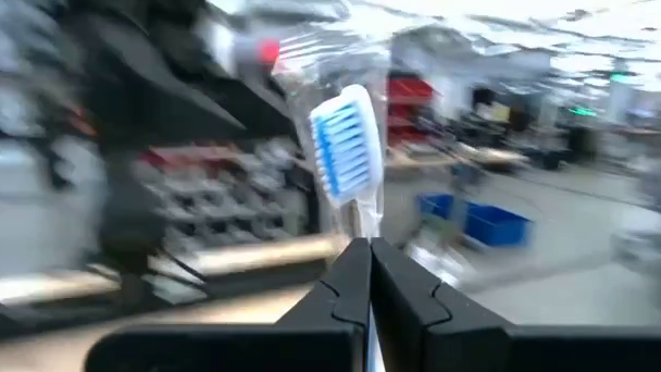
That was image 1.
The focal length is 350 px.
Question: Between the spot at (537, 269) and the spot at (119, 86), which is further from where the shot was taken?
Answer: The spot at (537, 269)

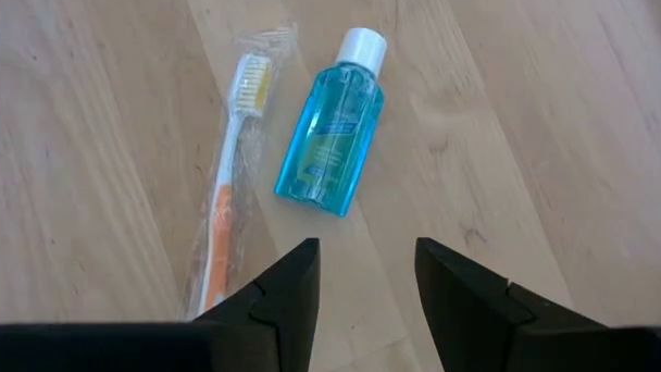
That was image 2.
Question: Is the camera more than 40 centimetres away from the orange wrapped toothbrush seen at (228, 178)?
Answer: No

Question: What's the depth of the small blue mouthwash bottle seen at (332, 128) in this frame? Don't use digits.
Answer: Sixteen centimetres

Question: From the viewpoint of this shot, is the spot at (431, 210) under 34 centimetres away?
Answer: Yes

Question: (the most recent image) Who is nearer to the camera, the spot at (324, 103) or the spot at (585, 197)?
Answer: The spot at (324, 103)

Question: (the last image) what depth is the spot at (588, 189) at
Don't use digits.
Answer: Twenty centimetres

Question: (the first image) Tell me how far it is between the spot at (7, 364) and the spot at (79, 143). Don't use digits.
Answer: Thirty-seven centimetres

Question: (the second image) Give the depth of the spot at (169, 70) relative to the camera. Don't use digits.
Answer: Seventeen centimetres

